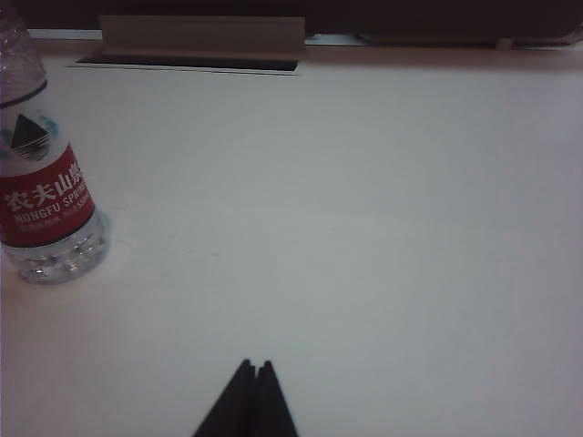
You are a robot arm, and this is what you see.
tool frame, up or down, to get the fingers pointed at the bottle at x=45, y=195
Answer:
down
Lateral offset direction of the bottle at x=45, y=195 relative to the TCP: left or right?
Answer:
left
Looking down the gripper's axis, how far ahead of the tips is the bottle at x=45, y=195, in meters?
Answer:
0.16
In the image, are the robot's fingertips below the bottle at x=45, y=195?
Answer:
yes
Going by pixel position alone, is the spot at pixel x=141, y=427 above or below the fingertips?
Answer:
below
